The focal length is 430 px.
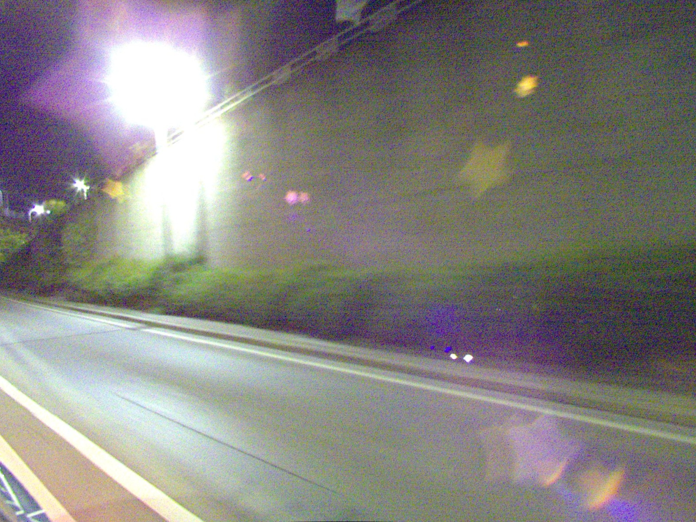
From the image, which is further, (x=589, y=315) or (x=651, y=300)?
(x=589, y=315)

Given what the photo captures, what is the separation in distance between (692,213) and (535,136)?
2.19 metres

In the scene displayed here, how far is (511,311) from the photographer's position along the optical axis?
5389 mm

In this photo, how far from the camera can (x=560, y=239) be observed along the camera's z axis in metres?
5.72

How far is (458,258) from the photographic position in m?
6.26

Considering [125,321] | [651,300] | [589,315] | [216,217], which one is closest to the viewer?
[651,300]

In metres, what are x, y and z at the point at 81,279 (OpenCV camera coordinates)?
(-10.20, 0.69, 16.54)

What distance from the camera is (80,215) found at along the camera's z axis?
20406 millimetres

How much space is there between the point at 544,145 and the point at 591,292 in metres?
2.42

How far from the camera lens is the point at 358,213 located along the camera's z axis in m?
8.62

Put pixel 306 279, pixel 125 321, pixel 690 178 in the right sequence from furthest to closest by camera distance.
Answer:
1. pixel 125 321
2. pixel 306 279
3. pixel 690 178

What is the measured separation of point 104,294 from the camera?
51.5 feet

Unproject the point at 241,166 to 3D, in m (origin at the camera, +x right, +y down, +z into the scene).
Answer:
(-2.73, -2.36, 11.11)

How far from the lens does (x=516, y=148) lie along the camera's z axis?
6518mm

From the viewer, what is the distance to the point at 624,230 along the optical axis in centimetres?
535

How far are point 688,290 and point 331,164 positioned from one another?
640cm

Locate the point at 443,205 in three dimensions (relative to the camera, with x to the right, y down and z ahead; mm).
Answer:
(1629, -910, 7403)

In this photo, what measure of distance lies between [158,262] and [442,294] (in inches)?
353

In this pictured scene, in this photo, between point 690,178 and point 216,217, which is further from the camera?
point 216,217

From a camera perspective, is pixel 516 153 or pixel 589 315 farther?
pixel 516 153

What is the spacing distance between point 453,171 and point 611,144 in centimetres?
227

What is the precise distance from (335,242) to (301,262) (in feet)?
3.13

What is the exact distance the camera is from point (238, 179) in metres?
11.3
